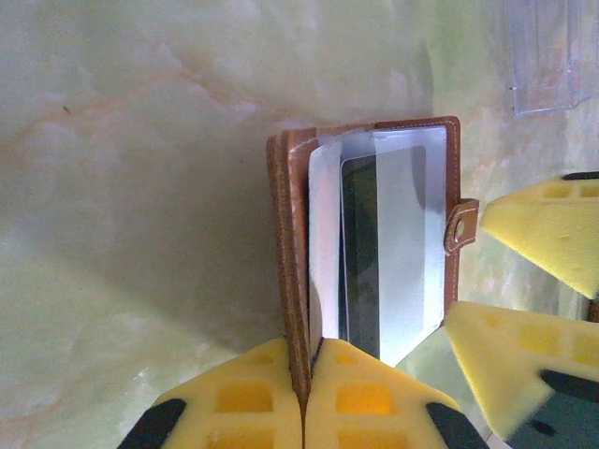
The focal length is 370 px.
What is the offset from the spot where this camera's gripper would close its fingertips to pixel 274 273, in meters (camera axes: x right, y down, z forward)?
(-0.009, -0.014, 0.026)

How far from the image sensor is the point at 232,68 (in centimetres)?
10.2

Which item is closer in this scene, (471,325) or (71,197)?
(71,197)

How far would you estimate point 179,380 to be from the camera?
103 millimetres

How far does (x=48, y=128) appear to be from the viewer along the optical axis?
7.6cm

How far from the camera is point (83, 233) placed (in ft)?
0.27

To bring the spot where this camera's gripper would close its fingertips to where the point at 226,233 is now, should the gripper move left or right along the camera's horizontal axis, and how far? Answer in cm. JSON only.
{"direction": "left", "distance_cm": 2.2}

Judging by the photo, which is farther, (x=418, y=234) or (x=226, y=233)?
(x=418, y=234)

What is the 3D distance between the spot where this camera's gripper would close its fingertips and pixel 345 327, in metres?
0.03

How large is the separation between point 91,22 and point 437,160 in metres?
0.13

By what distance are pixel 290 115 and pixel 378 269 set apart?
0.06m

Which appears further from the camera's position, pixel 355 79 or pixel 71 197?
pixel 355 79

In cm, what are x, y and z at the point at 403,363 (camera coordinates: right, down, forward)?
(5.2, 6.9, 18.2)

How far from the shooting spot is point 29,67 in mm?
73

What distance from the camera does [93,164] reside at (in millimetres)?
82

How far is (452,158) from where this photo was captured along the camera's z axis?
6.41 inches

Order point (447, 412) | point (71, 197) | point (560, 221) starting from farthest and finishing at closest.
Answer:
point (560, 221) > point (71, 197) > point (447, 412)

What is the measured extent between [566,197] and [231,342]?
5.85 inches

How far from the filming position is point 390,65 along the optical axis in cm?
14.7

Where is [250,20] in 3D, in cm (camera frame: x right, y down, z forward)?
(-1.4, -5.8, 10.4)

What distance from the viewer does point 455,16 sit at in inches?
6.88

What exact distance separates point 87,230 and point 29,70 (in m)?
0.03

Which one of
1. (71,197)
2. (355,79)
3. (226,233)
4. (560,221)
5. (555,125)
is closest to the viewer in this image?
(71,197)

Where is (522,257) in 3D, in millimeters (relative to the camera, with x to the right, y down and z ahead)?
(171, 26, 280)

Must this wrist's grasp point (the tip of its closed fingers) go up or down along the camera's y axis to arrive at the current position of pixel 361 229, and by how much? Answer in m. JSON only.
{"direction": "up", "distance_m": 0.028}

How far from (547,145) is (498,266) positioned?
0.11 meters

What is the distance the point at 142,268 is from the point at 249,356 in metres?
0.04
